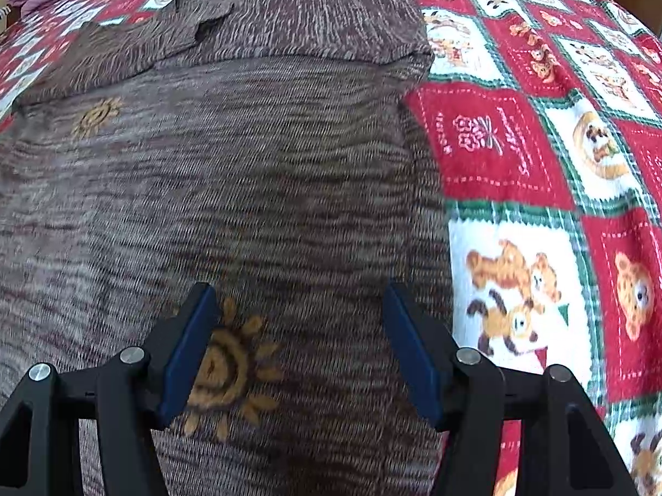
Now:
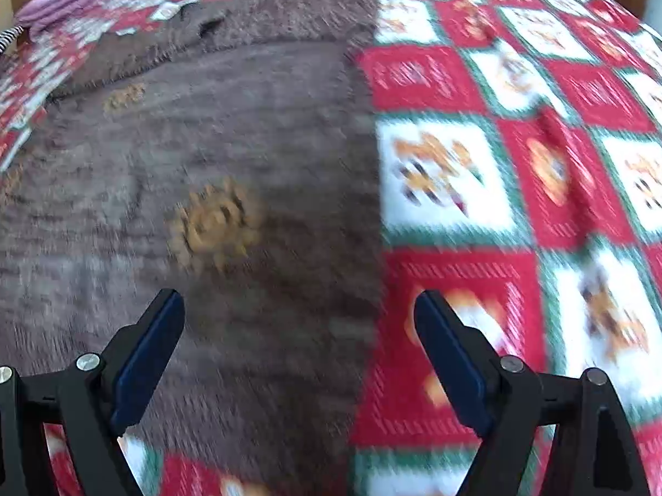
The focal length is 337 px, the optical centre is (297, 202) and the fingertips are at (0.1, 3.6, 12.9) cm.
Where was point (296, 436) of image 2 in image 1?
out of view
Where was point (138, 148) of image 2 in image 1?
[105, 205]
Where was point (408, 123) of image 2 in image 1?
[484, 223]
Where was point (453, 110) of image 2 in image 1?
[539, 205]
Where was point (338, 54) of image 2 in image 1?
[380, 88]
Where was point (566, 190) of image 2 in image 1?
[643, 322]
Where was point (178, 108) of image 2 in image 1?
[159, 149]
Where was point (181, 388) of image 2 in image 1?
out of view
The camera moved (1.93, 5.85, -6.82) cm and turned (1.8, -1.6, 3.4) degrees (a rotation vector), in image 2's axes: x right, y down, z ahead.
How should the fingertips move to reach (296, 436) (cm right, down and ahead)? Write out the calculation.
Match in image 1: out of view, so can't triangulate
Estimated depth ≈ 11.9 cm
Right of the camera ≈ 0.0 cm
Down from the camera ≈ 10.1 cm
Offset = (right, down, depth) − fingertips = (0.0, 10.1, 11.9) − (0.1, 3.6, 12.9) = (-0.1, 6.5, -1.0) cm
Would the fingertips close on that exact spot? no
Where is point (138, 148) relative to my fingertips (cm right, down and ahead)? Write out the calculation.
Match in image 1: (105, 205)
Lens distortion: too large to triangulate
Estimated depth ≈ 24.1 cm
Right of the camera ≈ -12.5 cm
Down from the camera ≈ -4.3 cm
Offset = (right, down, depth) − fingertips = (-12.5, -4.3, 24.1) − (0.1, 3.6, 12.9) = (-12.6, -7.9, 11.2) cm
Would the fingertips close on that exact spot? no
